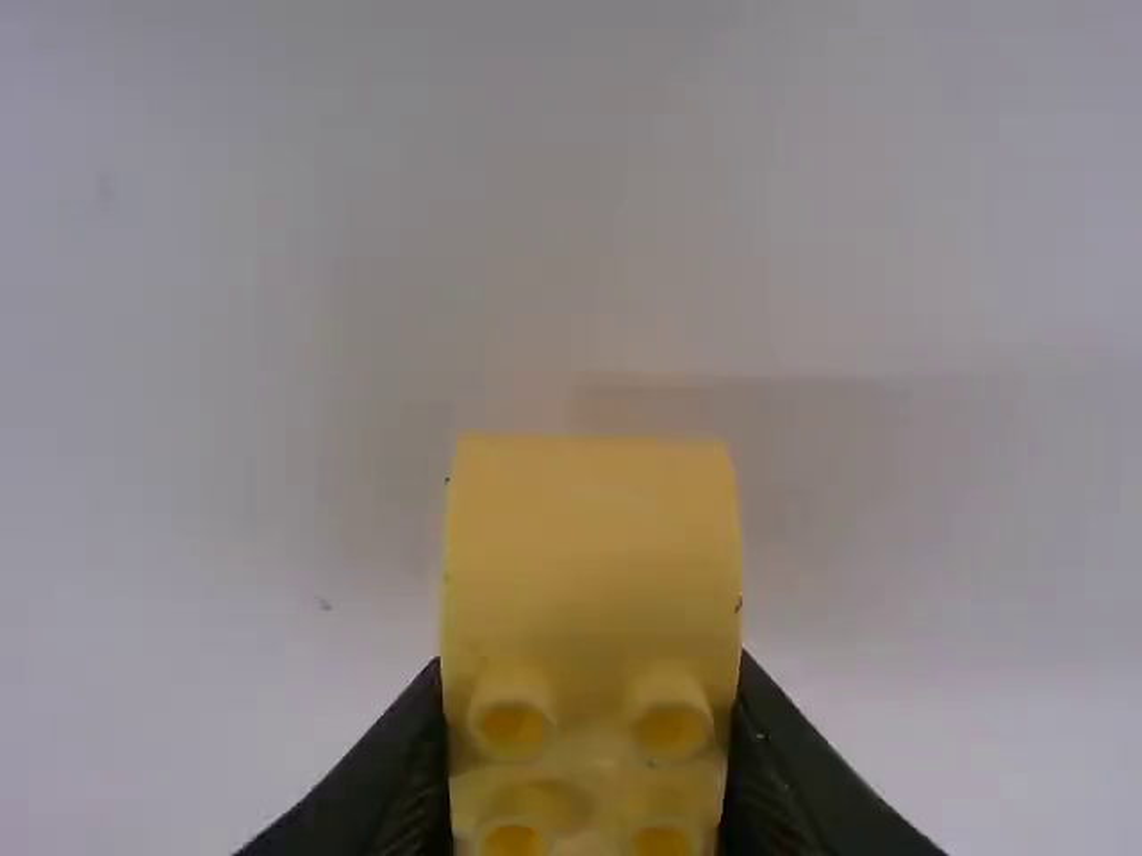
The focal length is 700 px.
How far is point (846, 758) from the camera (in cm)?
14.7
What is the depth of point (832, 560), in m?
0.117
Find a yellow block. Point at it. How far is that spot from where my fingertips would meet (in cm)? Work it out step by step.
Where the fingertips would meet: pixel (589, 687), depth ≈ 9.5 cm
Yellow block: pixel (593, 646), depth ≈ 7.2 cm
Ahead = object depth - fingertip depth = 7.2 - 9.5 = -2.3 cm
Right of the fingertips ≈ 0.0 cm
Down from the fingertips ≈ -1.3 cm
Distance = √(ahead² + right² + down²) = √((-2.3)² + 0.0² + (-1.3)²) = 2.6 cm
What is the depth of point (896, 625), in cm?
12.7
